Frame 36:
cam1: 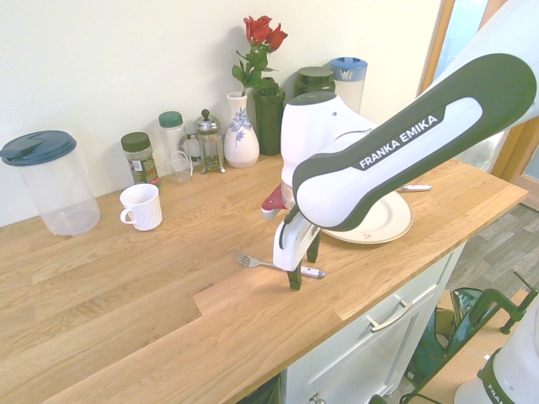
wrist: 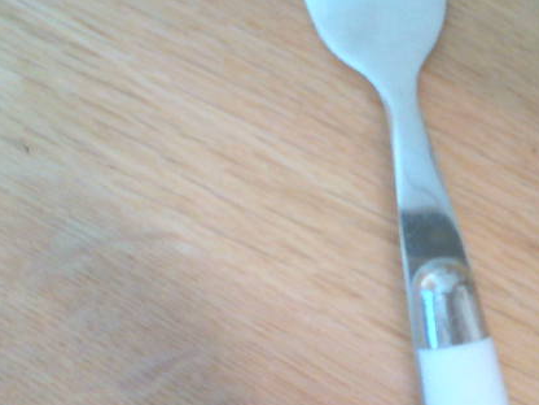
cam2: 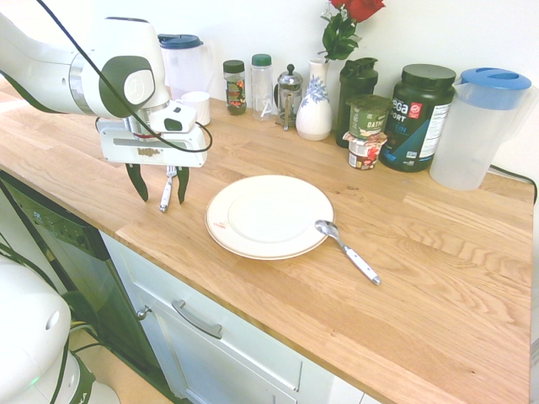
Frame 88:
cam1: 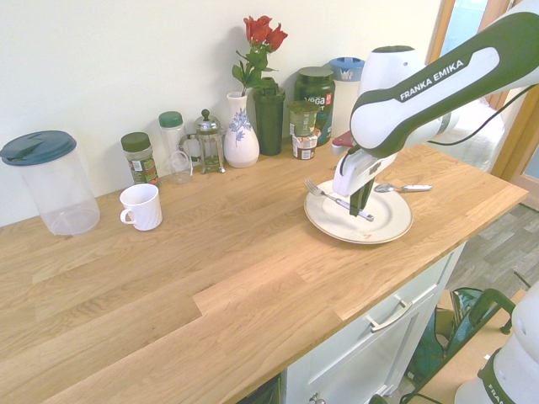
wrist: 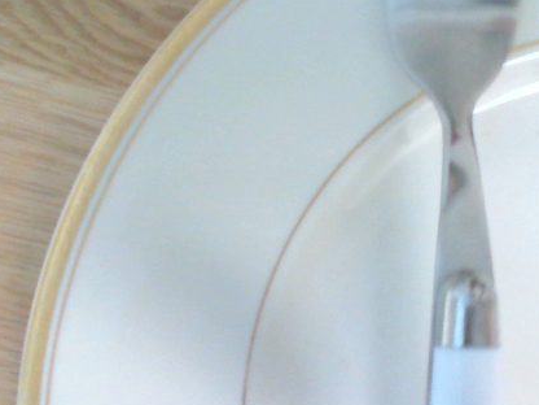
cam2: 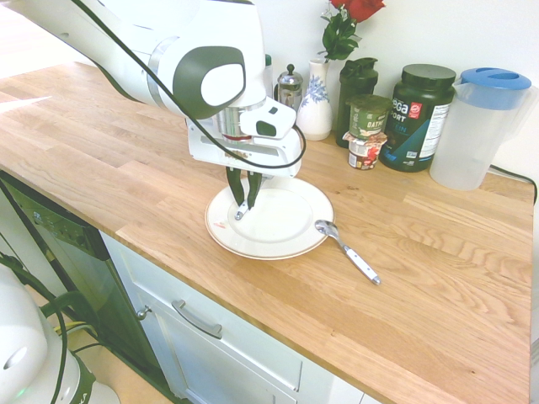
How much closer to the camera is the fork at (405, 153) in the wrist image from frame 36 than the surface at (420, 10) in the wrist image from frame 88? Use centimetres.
2.4 centimetres.
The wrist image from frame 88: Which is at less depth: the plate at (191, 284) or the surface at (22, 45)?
The plate at (191, 284).
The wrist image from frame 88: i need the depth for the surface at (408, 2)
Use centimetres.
16.5 centimetres.
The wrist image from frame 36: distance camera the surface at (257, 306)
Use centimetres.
14.6 centimetres.
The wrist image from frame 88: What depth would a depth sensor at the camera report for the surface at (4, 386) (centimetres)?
18.6 centimetres.
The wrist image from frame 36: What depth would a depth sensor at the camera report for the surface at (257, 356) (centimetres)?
14.6 centimetres.
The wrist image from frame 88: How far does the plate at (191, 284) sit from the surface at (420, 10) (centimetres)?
7.5 centimetres.
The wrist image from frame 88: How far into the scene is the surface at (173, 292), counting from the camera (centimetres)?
16.4 centimetres.
